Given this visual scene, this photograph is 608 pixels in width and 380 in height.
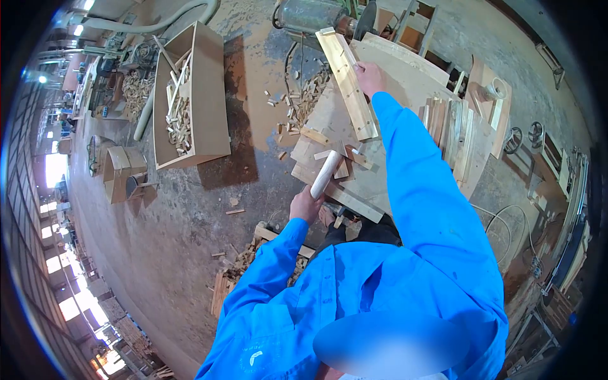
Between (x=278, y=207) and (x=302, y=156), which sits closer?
(x=302, y=156)

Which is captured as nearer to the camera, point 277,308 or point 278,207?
point 277,308

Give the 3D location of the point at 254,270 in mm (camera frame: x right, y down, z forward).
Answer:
(-121, 188, 429)

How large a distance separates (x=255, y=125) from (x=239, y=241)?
1.069 metres

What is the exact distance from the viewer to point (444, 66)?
2.369 feet

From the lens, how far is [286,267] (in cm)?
46.3

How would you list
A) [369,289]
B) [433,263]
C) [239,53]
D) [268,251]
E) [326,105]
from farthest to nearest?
[239,53], [326,105], [268,251], [369,289], [433,263]

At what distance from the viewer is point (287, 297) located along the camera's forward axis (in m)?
0.301

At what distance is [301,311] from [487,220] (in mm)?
1850

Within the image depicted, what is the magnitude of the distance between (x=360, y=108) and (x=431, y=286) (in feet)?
1.682

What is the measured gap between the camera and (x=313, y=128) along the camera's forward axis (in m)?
0.591

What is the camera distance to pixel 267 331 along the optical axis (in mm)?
232

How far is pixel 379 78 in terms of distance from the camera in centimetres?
44.4

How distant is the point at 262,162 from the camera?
5.194 feet

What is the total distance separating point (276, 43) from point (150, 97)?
1779 mm

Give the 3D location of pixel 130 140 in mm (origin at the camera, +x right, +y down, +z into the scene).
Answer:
(-2905, -846, 2167)

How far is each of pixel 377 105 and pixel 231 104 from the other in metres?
1.551

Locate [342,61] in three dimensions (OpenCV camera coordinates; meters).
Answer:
(0.121, -0.418, 0.518)

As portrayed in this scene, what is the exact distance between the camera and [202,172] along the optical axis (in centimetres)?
173.5

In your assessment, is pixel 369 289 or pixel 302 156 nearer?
pixel 369 289

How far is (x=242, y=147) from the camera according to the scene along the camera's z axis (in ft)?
5.181

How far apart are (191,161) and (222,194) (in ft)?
1.726

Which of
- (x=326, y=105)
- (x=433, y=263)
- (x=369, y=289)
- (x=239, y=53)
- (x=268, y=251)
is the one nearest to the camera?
(x=433, y=263)
